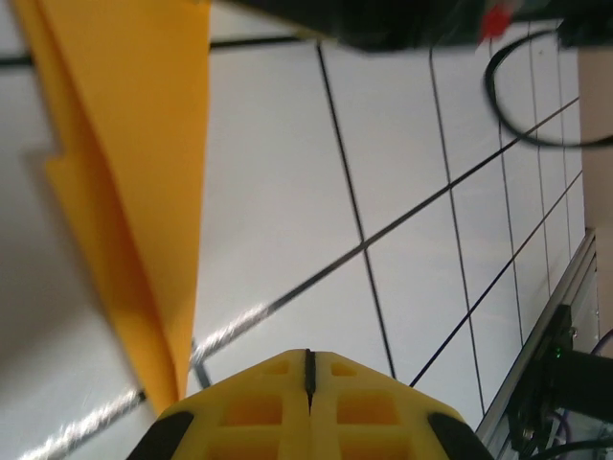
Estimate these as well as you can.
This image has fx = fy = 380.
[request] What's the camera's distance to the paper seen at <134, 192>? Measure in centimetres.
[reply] 11.4 centimetres
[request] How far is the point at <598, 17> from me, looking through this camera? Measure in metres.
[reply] 0.098 metres
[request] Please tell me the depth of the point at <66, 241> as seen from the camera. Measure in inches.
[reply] 4.1 inches
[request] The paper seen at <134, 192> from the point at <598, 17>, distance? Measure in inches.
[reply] 5.4 inches
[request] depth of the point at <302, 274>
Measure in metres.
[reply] 0.165 metres
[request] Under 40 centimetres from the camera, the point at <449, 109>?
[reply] yes
